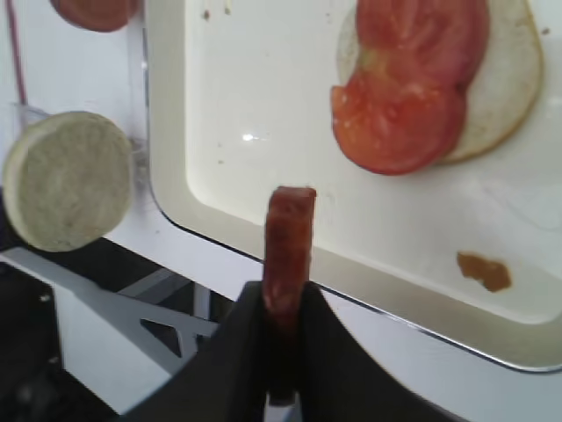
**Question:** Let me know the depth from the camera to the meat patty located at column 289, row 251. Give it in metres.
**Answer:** 0.103 metres

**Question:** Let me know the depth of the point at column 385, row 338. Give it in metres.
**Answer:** 0.257 metres

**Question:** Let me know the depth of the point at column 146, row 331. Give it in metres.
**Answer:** 0.421 metres

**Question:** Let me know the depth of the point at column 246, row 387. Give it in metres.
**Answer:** 0.076 metres

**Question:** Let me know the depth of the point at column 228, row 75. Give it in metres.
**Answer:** 0.259 metres

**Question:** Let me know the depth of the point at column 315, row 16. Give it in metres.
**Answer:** 0.222 metres

